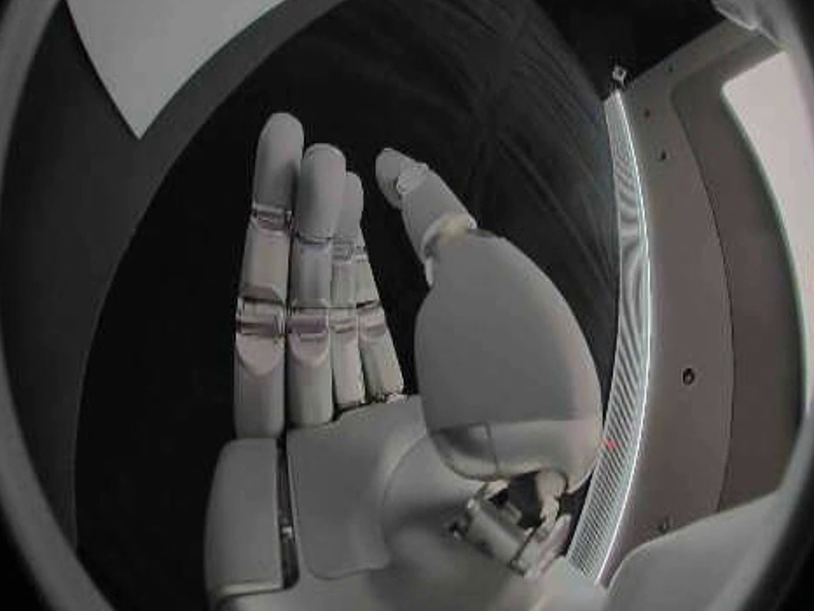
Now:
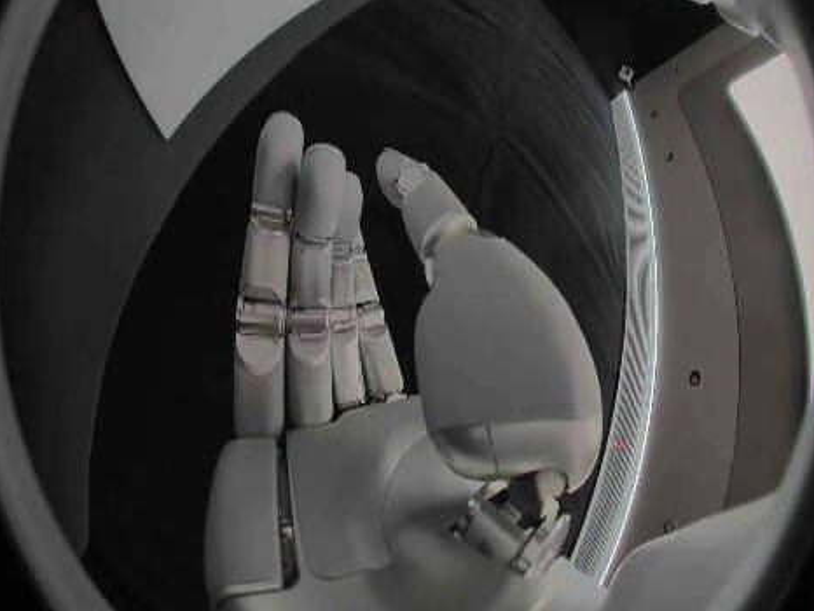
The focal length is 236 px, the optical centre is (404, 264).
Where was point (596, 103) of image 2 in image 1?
[589, 103]
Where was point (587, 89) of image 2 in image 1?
[580, 89]
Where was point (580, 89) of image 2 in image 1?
[574, 89]
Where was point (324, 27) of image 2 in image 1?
[305, 20]
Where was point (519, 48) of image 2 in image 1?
[512, 47]
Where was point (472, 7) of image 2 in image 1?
[465, 6]
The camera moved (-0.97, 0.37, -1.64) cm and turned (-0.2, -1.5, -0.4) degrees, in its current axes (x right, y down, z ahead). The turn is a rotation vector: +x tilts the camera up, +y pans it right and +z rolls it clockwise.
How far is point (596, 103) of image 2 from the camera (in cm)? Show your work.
Same point in image 1: (589, 103)
Lens distortion: too large to triangulate
Estimated depth ≈ 144.5 cm
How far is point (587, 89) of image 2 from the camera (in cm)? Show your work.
Same point in image 1: (580, 89)
Lens distortion: too large to triangulate
Estimated depth ≈ 141.8 cm
